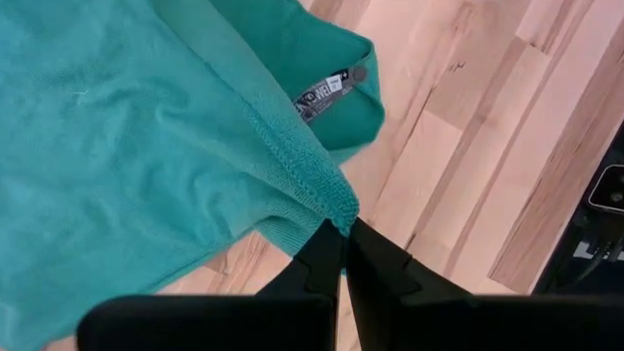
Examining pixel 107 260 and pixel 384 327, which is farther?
pixel 107 260

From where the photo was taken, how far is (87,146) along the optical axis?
0.254 m

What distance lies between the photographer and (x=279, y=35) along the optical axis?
0.275 meters

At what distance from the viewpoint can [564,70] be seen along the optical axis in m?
0.311

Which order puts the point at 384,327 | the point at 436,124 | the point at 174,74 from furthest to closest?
the point at 436,124, the point at 174,74, the point at 384,327

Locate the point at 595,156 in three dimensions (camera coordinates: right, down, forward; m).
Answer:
(0.284, -0.019, 0.317)

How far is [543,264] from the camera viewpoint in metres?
0.317

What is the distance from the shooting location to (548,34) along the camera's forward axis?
1.011 ft

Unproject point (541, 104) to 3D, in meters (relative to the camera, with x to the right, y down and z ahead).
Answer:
(0.224, -0.070, 0.310)

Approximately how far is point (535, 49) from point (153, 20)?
0.340 metres

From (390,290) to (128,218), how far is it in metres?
0.256

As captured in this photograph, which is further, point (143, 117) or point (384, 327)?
point (143, 117)

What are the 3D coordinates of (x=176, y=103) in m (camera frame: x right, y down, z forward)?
(-0.100, -0.053, 0.239)

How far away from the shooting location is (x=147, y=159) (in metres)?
0.254

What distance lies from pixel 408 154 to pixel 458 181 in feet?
0.185

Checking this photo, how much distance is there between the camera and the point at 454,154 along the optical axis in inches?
12.00

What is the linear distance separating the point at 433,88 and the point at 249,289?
0.252 meters

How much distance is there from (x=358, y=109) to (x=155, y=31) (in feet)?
0.557

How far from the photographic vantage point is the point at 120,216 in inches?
10.17

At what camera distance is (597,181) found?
311mm

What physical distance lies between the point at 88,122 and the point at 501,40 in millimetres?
370

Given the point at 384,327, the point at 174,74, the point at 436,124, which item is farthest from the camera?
the point at 436,124

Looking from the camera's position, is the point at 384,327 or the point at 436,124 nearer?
the point at 384,327
